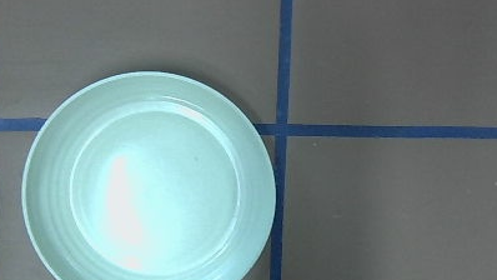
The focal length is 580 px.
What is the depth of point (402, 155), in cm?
50.6
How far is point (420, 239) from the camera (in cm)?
51.8
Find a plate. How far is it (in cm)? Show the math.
Pixel: (150, 191)
Endpoints: (23, 206), (273, 183)
Apparent size = sqrt((273 - 23)^2 + (206 - 183)^2) = 251 px
Actual size: about 20.0 cm
Depth = focal length * actual size / apparent size = 580 * 20.0 / 251 = 46.2 cm
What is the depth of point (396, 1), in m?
0.487
